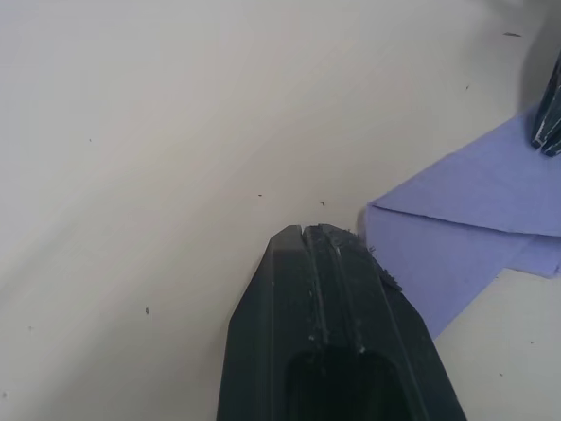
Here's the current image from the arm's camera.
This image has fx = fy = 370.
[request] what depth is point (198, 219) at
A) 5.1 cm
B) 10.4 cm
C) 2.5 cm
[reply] B
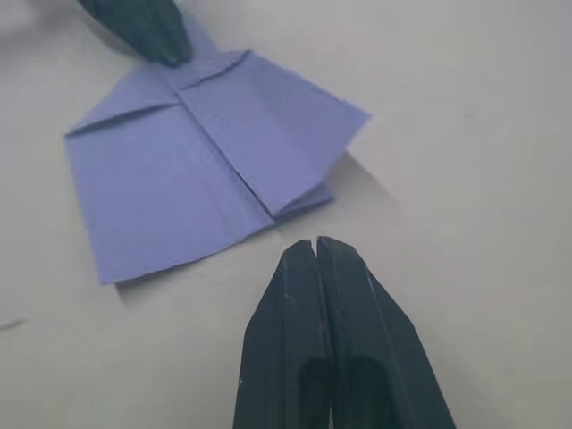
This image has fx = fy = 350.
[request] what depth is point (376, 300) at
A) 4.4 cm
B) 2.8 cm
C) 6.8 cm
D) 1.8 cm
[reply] C
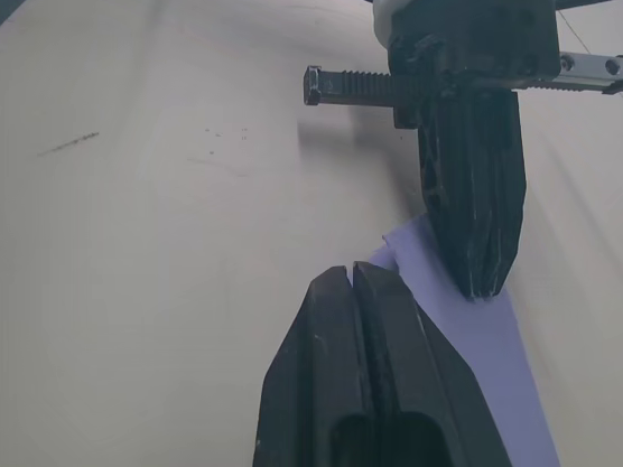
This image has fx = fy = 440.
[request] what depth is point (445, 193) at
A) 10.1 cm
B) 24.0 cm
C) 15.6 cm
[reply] C
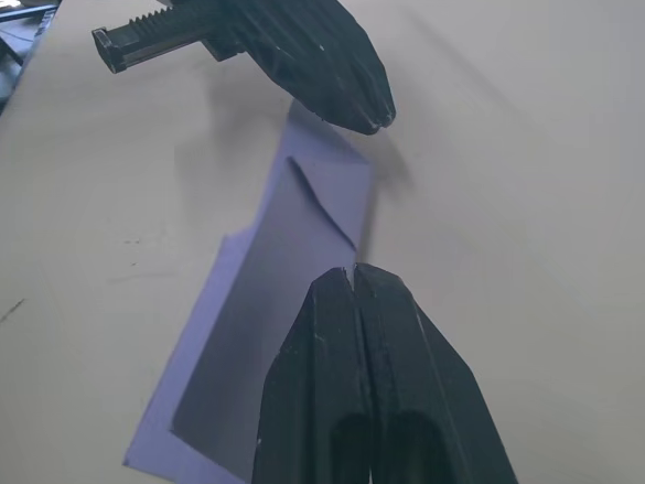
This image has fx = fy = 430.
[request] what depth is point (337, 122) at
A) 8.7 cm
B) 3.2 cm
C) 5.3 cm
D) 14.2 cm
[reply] D
